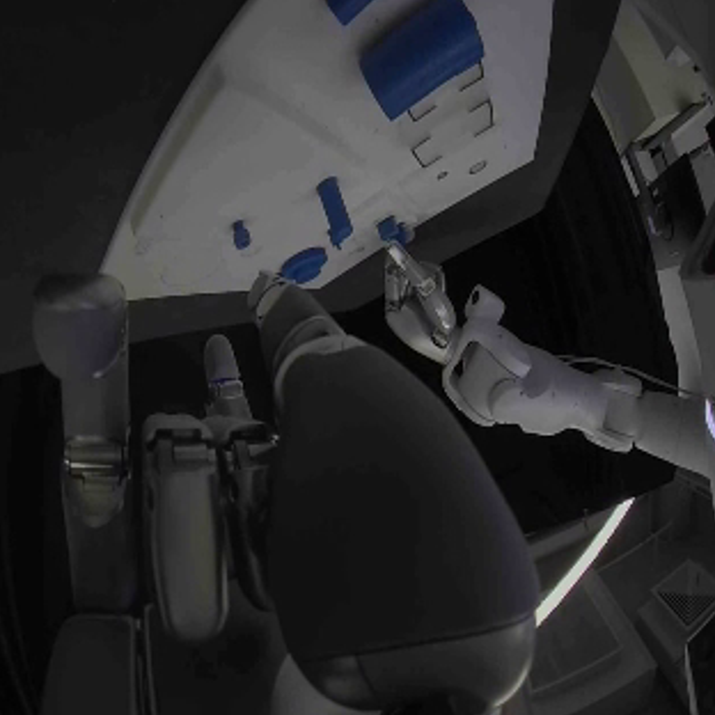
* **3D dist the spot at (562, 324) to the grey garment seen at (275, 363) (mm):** Not in frame.
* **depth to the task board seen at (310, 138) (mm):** 177
